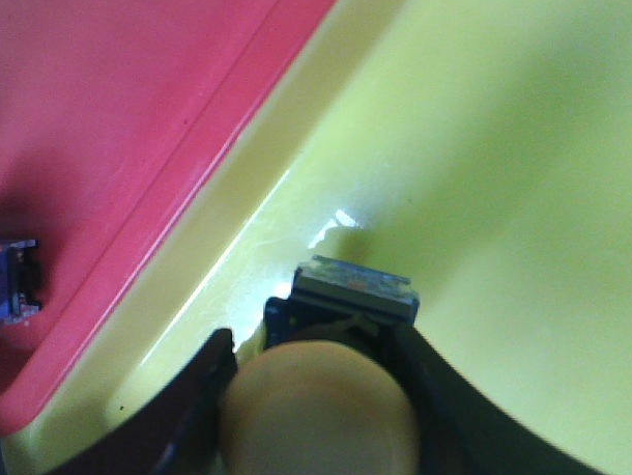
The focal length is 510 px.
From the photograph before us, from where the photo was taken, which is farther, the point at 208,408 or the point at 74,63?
the point at 74,63

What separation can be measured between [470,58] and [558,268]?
0.078 metres

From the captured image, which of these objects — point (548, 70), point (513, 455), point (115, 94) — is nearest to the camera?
point (513, 455)

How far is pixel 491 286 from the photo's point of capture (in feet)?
0.603

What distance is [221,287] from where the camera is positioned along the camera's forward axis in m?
0.200

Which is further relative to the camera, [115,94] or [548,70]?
[115,94]

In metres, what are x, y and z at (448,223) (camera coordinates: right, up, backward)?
(0.047, 0.005, -0.184)

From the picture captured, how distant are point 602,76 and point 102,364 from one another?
7.94 inches

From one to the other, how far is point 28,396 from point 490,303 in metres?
0.167

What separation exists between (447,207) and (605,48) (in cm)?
7.2

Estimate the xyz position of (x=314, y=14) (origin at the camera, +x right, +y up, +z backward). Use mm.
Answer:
(0, 67, -152)

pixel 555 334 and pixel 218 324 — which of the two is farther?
pixel 218 324

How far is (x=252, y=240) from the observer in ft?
0.642

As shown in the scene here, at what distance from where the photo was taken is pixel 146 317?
0.627ft

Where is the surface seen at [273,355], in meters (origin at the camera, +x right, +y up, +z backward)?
(-0.008, -0.021, -0.091)

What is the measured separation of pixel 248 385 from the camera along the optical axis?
8.8 centimetres

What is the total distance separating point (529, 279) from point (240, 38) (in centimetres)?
13.4

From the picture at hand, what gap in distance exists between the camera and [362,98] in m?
0.183

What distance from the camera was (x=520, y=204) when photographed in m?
0.179

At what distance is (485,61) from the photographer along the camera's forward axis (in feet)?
0.575

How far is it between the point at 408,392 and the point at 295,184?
110 mm

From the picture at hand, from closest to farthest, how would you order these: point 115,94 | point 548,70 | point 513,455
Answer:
point 513,455, point 548,70, point 115,94

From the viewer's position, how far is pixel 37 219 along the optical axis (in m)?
0.207
